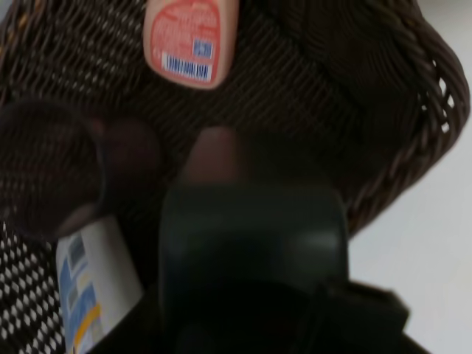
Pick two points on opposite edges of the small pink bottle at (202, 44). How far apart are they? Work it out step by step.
True size ≈ 5.4 cm
Edge pixels: (143, 44), (234, 44)
Size in the image = 234 - 143 = 91 px
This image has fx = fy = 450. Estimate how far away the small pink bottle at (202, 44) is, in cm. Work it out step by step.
Depth = focal length × true size / size in the image = 450 × 5.4 / 91 = 26.7 cm
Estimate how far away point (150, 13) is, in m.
0.25
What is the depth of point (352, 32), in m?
0.23
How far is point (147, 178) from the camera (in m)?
0.30
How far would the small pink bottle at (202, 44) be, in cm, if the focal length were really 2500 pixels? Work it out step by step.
Depth = focal length × true size / size in the image = 2500 × 5.4 / 91 = 148.4 cm
